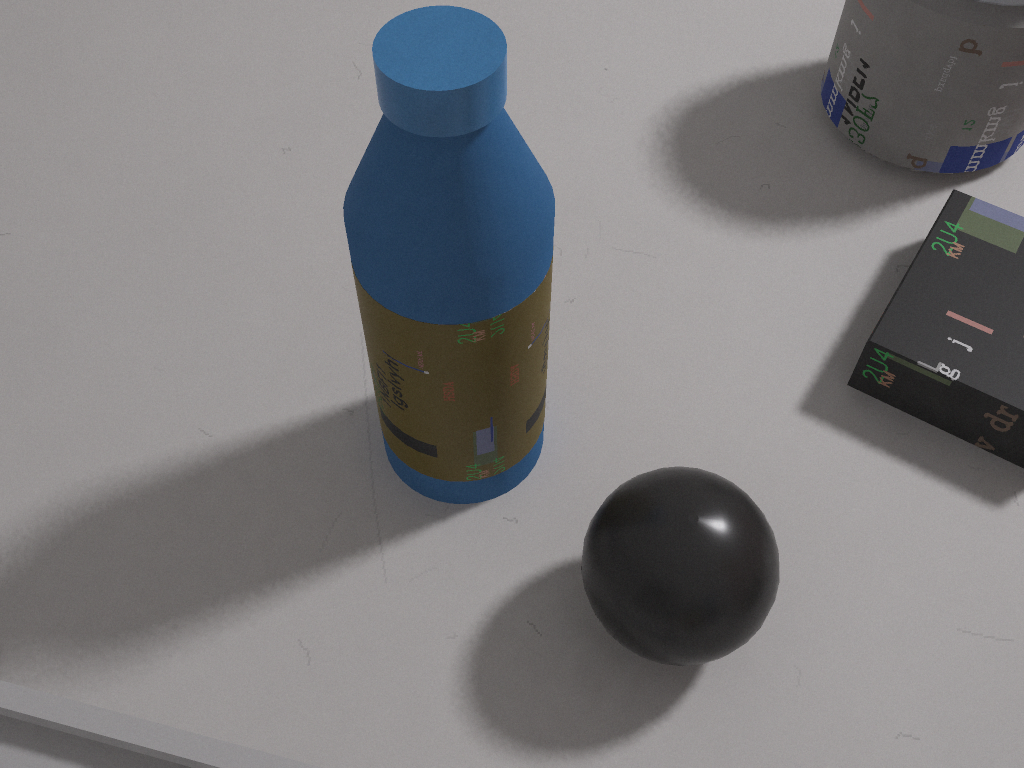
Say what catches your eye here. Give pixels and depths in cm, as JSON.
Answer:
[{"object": "bottle", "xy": [452, 260], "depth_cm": 25.6}]

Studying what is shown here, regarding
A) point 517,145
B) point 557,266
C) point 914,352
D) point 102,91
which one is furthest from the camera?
point 102,91

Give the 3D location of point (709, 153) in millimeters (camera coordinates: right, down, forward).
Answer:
(84, -98, 448)

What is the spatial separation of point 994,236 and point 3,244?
0.377 m

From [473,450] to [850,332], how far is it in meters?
0.159

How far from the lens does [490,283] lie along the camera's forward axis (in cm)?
26.2

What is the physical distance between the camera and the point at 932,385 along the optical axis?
354mm

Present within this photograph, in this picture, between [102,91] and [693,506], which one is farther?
[102,91]

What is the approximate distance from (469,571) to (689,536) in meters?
0.084

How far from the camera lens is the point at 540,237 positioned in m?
0.266

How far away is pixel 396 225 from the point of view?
0.835ft

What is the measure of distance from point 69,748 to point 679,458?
8.19 inches

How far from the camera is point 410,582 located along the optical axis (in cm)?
33.4

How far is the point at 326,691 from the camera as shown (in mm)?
314

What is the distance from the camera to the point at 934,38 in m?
0.388

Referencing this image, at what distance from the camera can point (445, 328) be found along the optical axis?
273 millimetres

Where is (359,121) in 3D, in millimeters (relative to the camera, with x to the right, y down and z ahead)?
(-66, -114, 458)

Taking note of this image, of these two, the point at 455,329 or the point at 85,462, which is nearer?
the point at 455,329
